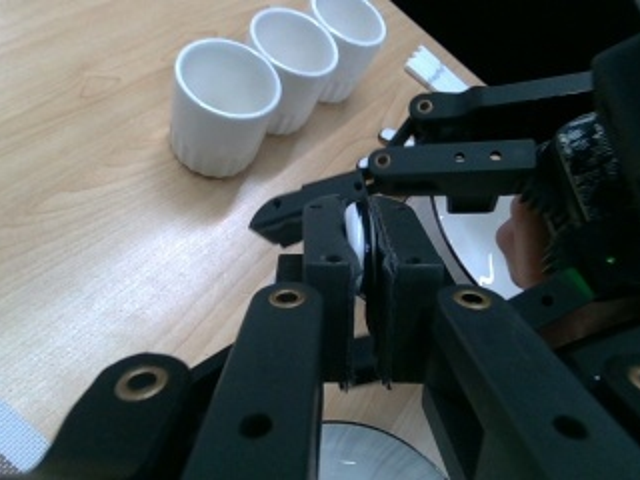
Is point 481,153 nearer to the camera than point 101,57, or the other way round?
Point 481,153.
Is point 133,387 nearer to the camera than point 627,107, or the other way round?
Point 133,387.
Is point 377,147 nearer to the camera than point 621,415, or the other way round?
Point 621,415.
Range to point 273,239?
6 inches.
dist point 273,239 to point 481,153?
3 inches.
